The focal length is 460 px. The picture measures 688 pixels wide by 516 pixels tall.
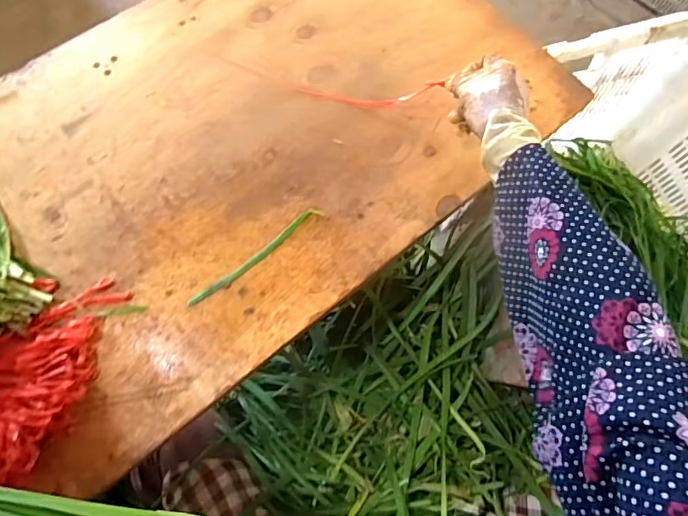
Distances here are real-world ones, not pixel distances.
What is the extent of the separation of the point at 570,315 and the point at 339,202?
0.259m

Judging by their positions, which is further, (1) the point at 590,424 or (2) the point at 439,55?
(2) the point at 439,55

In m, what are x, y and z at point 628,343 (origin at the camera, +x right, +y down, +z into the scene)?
(0.186, 0.056, 0.304)

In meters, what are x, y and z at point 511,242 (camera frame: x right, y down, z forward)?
(0.149, -0.014, 0.414)

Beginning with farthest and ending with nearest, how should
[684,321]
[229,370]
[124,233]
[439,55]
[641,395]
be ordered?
[684,321] → [439,55] → [124,233] → [229,370] → [641,395]

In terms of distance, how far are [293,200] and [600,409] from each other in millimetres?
344

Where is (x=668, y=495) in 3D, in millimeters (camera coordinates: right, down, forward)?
(160, 118, 229)

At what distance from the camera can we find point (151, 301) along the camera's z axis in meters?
0.459

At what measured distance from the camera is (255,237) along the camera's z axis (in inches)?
19.24

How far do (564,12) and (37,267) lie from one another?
1.532 metres

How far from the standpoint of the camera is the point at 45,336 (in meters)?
0.431

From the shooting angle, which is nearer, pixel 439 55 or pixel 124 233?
pixel 124 233

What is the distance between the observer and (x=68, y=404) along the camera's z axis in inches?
16.10

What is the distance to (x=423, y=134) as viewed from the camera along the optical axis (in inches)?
21.06

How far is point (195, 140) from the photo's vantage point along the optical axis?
1.729 feet

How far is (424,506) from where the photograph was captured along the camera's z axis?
1.621 ft

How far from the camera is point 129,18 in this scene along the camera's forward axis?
0.584m

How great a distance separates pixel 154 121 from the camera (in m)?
0.535

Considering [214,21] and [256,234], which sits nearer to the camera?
[256,234]

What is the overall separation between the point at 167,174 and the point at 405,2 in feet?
1.238

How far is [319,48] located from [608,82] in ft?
1.726

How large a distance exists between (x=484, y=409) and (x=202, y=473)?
340 millimetres

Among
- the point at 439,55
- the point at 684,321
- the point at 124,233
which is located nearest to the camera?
the point at 124,233
